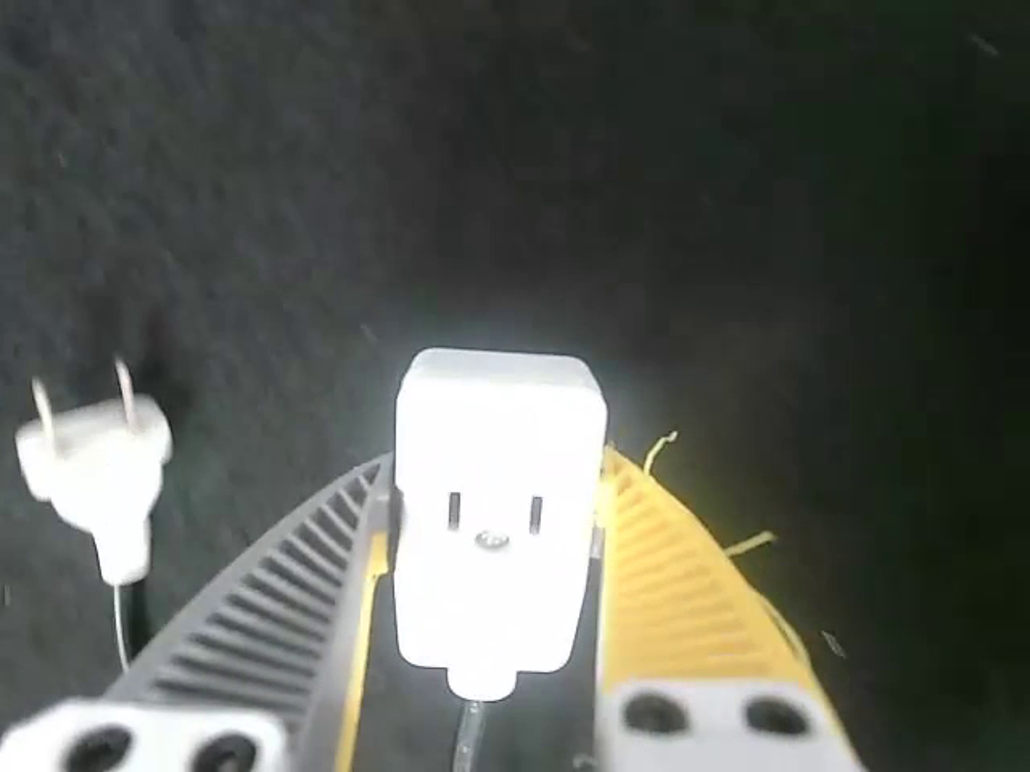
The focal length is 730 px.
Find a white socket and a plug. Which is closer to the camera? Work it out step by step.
White socket: at (491, 563), depth ≈ 11.8 cm
Plug: at (95, 459), depth ≈ 14.0 cm
Comparison: 11.8 < 14.0
Closer to the camera: white socket
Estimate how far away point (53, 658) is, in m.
0.168
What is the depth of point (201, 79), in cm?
12.3
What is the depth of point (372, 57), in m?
0.121
